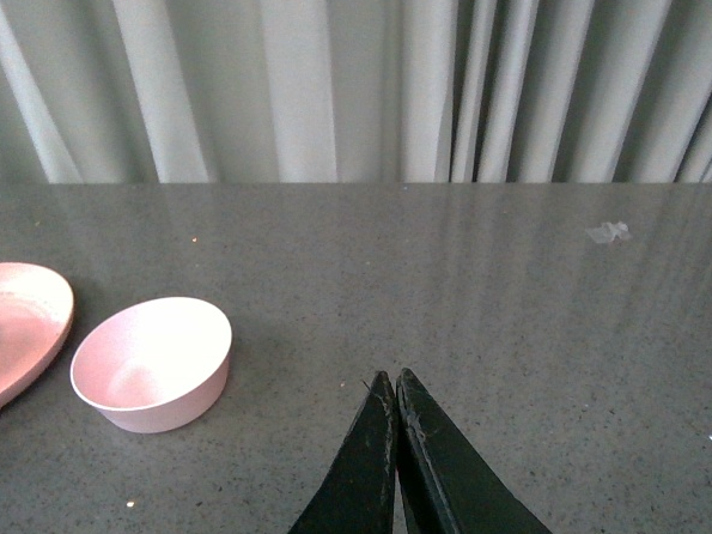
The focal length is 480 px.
**From the camera, how far is the point at (147, 56)?
A: 92.2 centimetres
B: 41.6 centimetres
C: 62.0 centimetres**
C

**Between the point at (68, 356) and the point at (182, 123), which is further from where the shot was taken?
A: the point at (68, 356)
B: the point at (182, 123)**
B

**Less than 100 centimetres from the camera: is that where the point at (588, 156) is?
A: No
B: Yes**
B

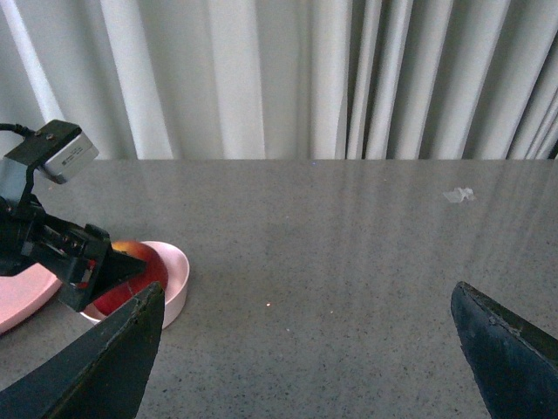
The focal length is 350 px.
**From the camera, how far is the point at (483, 273)?
A: 28.9 centimetres
B: 43.8 centimetres**
B

**Between the point at (91, 111) and the point at (5, 304), which is further from where the shot was taken?
A: the point at (5, 304)
B: the point at (91, 111)**
B

**Less than 20 centimetres from the camera: is that where the point at (233, 313) is?
A: Yes
B: No**
B

